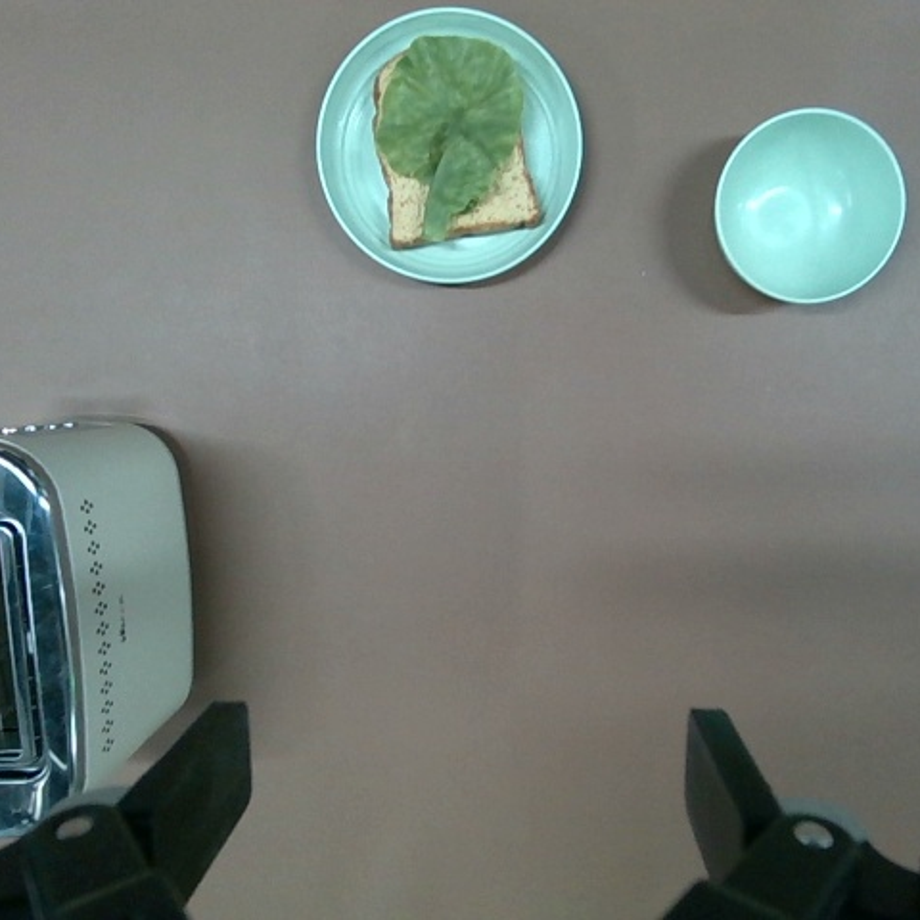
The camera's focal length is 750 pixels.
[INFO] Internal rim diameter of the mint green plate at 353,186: 19 cm
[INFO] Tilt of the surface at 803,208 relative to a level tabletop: 6 deg
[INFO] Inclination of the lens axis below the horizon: 82 deg
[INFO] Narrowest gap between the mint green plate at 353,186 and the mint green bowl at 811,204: 10 cm
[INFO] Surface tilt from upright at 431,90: 86 deg
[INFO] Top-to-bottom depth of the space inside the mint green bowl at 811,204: 4 cm
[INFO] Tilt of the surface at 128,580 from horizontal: 90 deg
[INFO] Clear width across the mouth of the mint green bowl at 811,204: 12 cm
